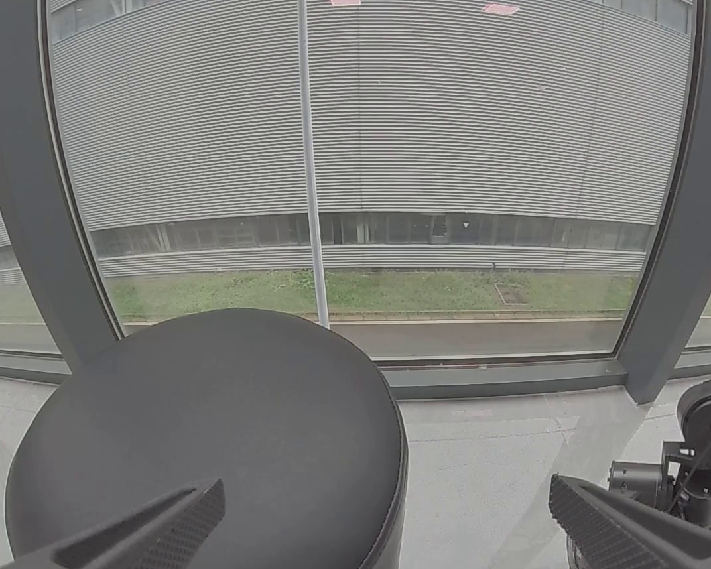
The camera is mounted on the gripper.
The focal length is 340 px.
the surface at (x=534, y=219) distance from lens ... 0.665 meters
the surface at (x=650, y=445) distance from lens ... 0.597 meters
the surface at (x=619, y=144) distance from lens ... 0.566 meters
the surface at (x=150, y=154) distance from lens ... 0.637 meters
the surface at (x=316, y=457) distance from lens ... 0.206 meters
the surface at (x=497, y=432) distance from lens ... 0.699 meters
